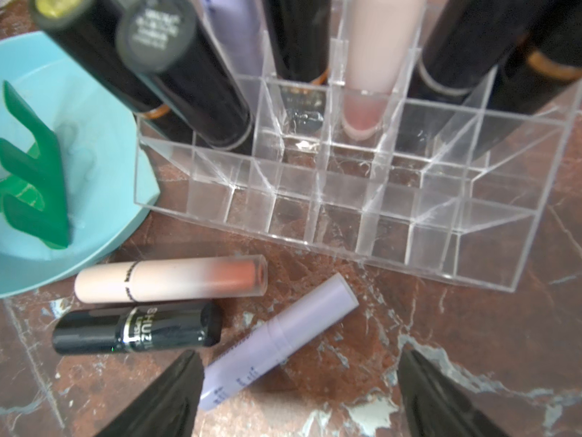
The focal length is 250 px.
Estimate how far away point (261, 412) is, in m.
0.118
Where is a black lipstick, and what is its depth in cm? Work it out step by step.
Location: (135, 330)
Endpoints: (52, 334), (221, 322)
Size in pixels = √((221 − 52)² + (334 − 322)²) = 169 px
Physical size ≈ 7.8 cm
Depth = focal length × physical size ÷ size in pixels = 250 × 7.8 ÷ 169 = 11.5 cm
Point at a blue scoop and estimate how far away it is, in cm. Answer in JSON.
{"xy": [7, 272], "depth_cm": 13.5}
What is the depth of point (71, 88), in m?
0.160
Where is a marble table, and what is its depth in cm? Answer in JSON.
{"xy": [525, 359], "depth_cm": 11.1}
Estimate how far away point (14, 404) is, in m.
0.130
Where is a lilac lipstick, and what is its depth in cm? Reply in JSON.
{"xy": [279, 337], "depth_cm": 10.8}
